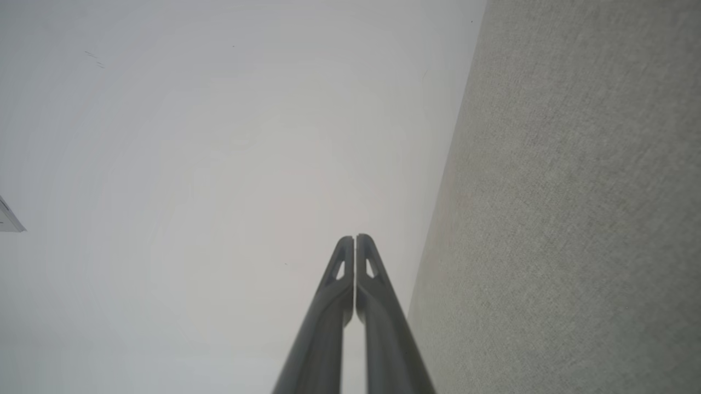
The estimated depth of the spot at (619, 196) from the camera is 13.1 centimetres.
In camera coordinates, the spot at (483, 227) has a depth of 26.1 centimetres.
From the viewpoint of this photo, the spot at (316, 163) is 53.7 centimetres away.
